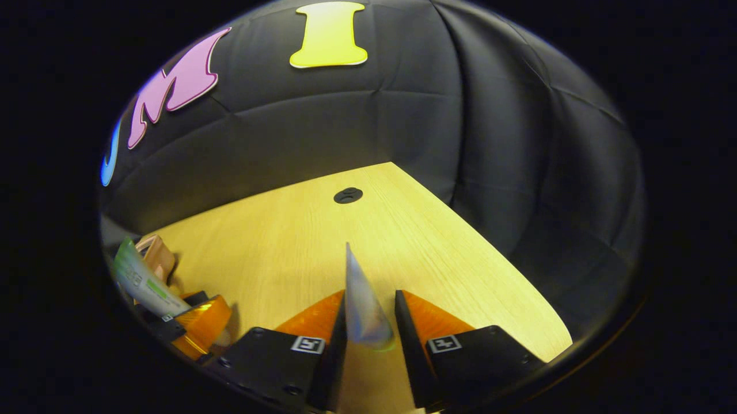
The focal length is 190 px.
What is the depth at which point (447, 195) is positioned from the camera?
604 millimetres

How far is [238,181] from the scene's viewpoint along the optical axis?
0.38 m

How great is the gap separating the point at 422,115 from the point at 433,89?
97mm

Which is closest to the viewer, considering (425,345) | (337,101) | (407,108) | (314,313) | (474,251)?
(425,345)

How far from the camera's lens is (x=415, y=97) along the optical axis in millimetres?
371

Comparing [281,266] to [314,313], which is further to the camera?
[281,266]

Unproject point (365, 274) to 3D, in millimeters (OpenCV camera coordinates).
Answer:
(-4, 75, 186)

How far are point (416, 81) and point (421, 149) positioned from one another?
22.1 cm

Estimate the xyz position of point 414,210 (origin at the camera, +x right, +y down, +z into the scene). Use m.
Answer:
(0.070, -0.003, 0.278)

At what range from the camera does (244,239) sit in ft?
0.88

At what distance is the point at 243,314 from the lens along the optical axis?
14.1 centimetres

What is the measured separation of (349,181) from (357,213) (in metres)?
0.14

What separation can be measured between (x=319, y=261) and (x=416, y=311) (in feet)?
0.46

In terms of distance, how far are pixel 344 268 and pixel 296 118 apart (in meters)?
0.35

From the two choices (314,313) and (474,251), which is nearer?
(314,313)

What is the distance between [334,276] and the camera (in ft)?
0.62

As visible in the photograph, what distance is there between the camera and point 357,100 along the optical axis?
34.4 centimetres

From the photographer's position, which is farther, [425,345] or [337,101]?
[337,101]

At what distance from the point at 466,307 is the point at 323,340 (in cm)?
12.8

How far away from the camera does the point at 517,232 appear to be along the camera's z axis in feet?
1.40

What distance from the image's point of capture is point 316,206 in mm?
333

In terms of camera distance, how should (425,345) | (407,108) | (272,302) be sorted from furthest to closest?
(407,108), (272,302), (425,345)

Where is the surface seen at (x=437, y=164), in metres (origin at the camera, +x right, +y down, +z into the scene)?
(0.208, -0.165, 0.520)
